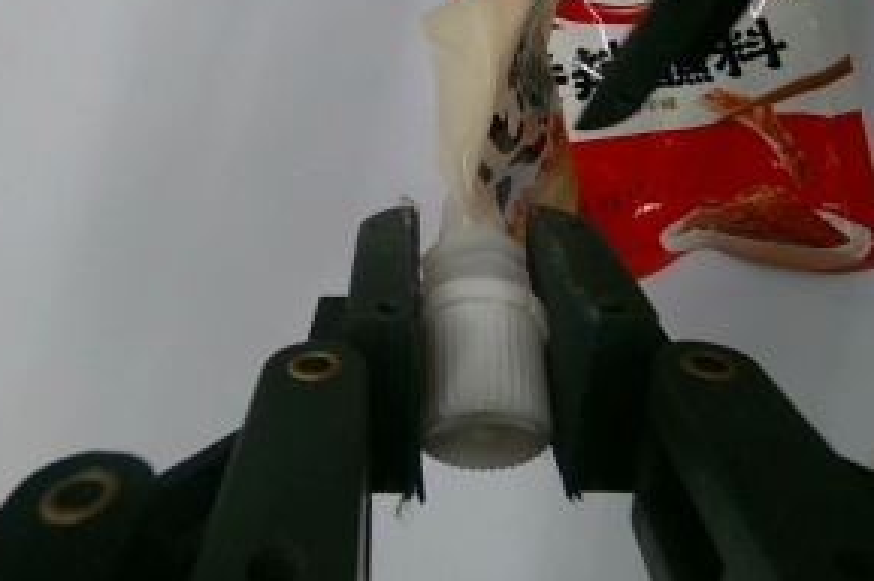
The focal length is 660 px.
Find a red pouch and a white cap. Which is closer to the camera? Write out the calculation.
Red pouch: at (730, 177), depth ≈ 24.6 cm
White cap: at (488, 428), depth ≈ 7.9 cm
Comparison: 7.9 < 24.6
Answer: white cap
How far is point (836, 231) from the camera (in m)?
0.238
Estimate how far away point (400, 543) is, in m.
0.271
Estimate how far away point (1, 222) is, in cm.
34.2
